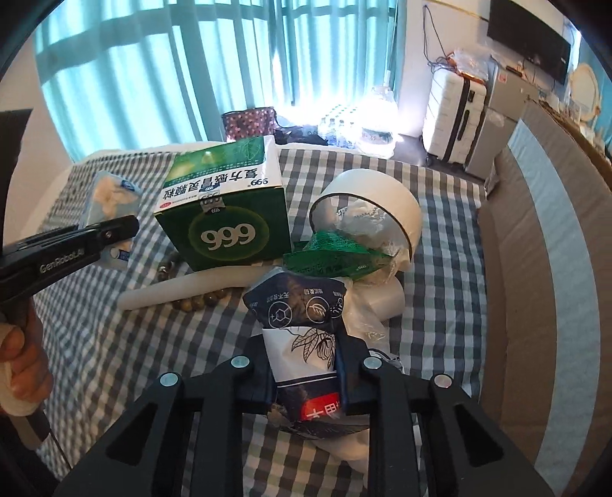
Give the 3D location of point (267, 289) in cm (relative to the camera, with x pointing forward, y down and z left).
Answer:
(9.5, 1.3, 1.6)

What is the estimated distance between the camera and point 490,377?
0.380 feet

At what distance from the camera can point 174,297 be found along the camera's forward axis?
7.01 inches

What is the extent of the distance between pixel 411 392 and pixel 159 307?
212 mm

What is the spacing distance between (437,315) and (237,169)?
0.186m

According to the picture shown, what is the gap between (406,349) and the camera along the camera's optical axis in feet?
0.502

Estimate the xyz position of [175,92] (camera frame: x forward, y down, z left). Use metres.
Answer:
(0.730, -0.720, 0.571)

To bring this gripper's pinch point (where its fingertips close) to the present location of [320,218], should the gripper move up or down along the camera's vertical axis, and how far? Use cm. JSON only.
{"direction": "up", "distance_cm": 6.4}

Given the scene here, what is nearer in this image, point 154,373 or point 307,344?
point 307,344

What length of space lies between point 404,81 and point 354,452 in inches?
74.00

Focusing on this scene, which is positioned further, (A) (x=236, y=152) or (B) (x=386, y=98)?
(B) (x=386, y=98)

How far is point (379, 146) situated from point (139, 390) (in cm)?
144.9

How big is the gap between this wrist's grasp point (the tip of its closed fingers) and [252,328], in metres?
0.063

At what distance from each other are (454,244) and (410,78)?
1683 mm

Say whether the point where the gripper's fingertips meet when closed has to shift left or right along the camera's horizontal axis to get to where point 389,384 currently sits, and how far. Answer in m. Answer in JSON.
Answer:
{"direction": "right", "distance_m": 0.026}

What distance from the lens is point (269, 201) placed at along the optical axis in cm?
14.7

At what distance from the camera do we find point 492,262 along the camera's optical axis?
6.13 inches

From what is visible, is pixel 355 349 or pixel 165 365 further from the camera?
pixel 165 365

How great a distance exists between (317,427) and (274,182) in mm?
135

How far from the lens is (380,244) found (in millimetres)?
147

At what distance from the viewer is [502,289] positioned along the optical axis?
0.130 metres

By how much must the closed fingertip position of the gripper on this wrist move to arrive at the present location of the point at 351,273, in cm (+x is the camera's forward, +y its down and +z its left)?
(1.5, -2.7, -2.7)

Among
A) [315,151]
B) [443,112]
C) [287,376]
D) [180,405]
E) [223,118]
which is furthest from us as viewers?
[223,118]

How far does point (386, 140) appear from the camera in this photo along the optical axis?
1198 millimetres

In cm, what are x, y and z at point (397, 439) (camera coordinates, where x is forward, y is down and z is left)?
(4.4, 4.7, -2.3)

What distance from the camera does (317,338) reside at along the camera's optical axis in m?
0.089

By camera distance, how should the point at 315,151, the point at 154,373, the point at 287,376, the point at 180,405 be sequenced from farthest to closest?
the point at 315,151 → the point at 154,373 → the point at 287,376 → the point at 180,405
